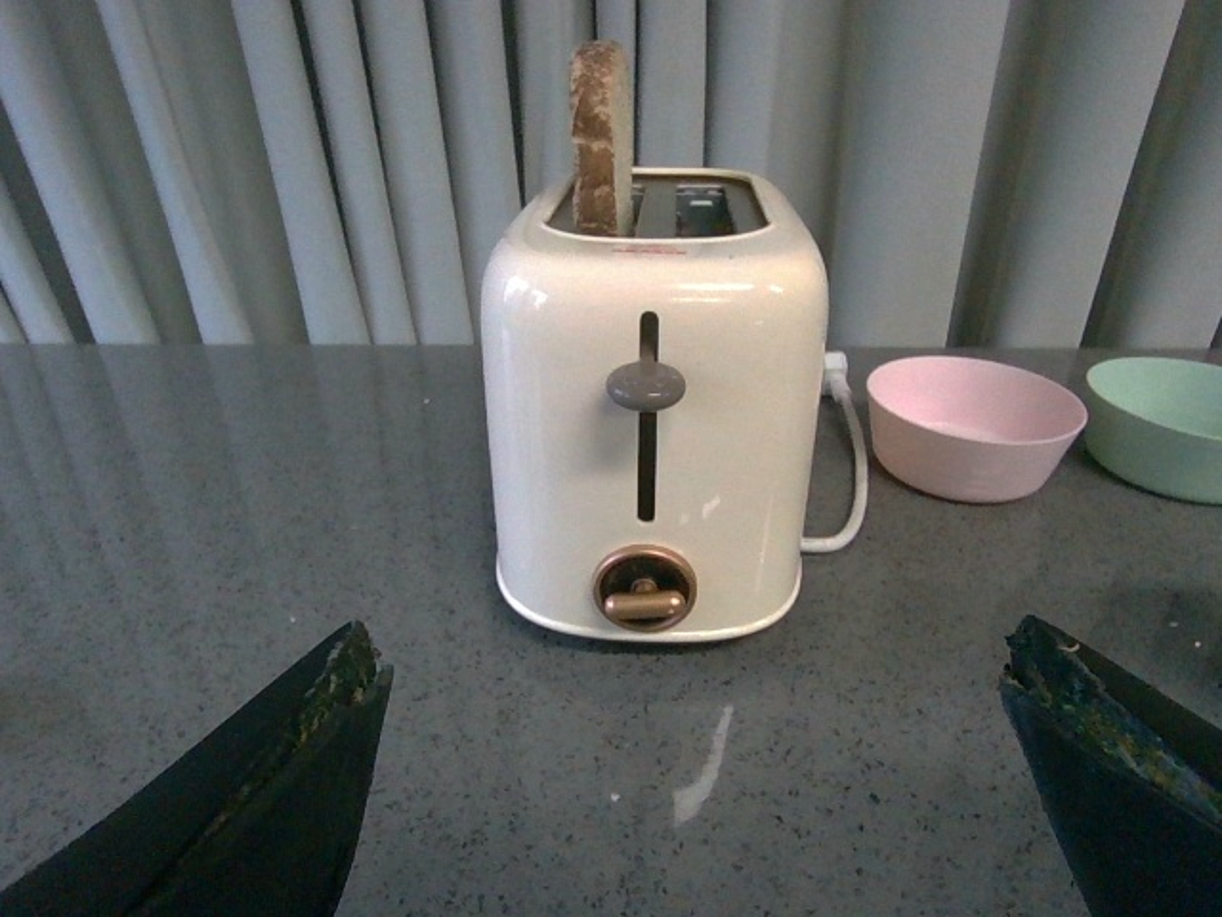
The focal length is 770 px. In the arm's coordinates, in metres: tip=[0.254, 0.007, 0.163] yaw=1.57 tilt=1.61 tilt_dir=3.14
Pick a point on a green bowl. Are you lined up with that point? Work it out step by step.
Green bowl: pixel (1177, 444)
Where the gripper would land if lowered straight down: below the image
Offset right in the image ≈ 0.295 m
Offset up in the image ≈ 0.280 m
Image right, in the arm's axes = (cos(yaw), sin(yaw)) = (cos(1.57), sin(1.57)) = (0.001, 1.000)
Image up, in the arm's axes = (-sin(yaw), cos(yaw)) = (-1.000, 0.001)
Move = offset right * image right + offset up * image up = 0.295 * (0.001, 1.000) + 0.280 * (-1.000, 0.001) = (-0.280, 0.295) m
Target = tip + move = (0.254, 0.007) + (-0.280, 0.295) = (-0.026, 0.302) m
Distance to move = sqrt((-0.280)^2 + 0.295^2) = 0.407 m
Lined up (within 0.02 m)? 0.407 >= 0.02, so no
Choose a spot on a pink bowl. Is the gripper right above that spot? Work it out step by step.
Pink bowl: pixel (951, 409)
Where the gripper would land if lowered straight down: below the image
Offset right in the image ≈ 0.213 m
Offset up in the image ≈ 0.367 m
Image right, in the arm's axes = (cos(yaw), sin(yaw)) = (cos(1.57), sin(1.57)) = (0.001, 1.000)
Image up, in the arm's axes = (-sin(yaw), cos(yaw)) = (-1.000, 0.001)
Move = offset right * image right + offset up * image up = 0.213 * (0.001, 1.000) + 0.367 * (-1.000, 0.001) = (-0.367, 0.213) m
Target = tip + move = (0.254, 0.007) + (-0.367, 0.213) = (-0.113, 0.220) m
Distance to move = sqrt((-0.367)^2 + 0.213^2) = 0.424 m
Lined up (within 0.02 m)? 0.424 >= 0.02, so no
